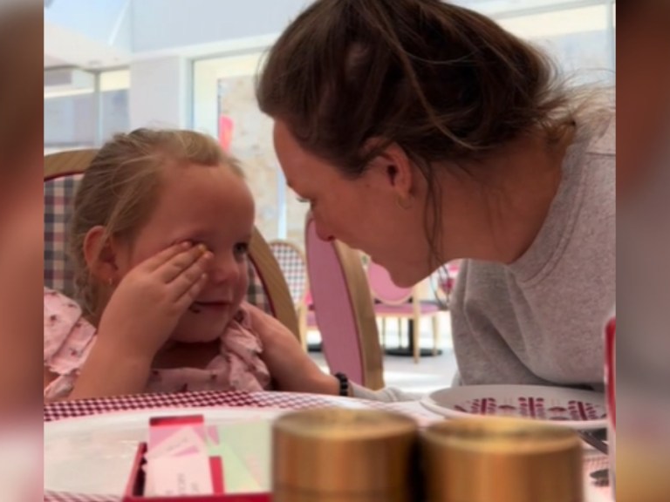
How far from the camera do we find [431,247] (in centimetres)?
67

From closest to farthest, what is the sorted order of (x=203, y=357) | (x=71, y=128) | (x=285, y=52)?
(x=71, y=128) < (x=285, y=52) < (x=203, y=357)

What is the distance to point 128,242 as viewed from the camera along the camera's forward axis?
630 millimetres

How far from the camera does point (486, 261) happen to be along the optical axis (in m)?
0.74

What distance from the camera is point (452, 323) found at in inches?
31.5

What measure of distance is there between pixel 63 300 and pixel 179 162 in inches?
7.0

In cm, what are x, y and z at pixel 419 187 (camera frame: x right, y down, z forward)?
(7, -6, 59)

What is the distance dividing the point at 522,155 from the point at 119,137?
0.42 m

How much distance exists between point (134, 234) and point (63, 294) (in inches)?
4.4

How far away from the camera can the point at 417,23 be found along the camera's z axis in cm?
48

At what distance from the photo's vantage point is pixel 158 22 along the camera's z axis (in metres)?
0.85

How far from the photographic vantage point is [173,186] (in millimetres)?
611

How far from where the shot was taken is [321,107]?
54cm

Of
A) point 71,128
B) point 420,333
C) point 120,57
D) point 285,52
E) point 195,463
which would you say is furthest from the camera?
point 420,333

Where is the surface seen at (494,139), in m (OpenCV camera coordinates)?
(0.14, -0.10, 0.58)

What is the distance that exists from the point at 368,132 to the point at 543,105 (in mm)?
171

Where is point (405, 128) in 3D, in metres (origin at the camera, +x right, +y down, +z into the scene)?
(0.05, -0.10, 0.53)

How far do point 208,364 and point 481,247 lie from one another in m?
0.29

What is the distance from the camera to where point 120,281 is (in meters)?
0.61

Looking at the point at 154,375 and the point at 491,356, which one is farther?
the point at 491,356

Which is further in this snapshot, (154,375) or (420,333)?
(420,333)

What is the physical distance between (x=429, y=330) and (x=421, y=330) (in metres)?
0.08
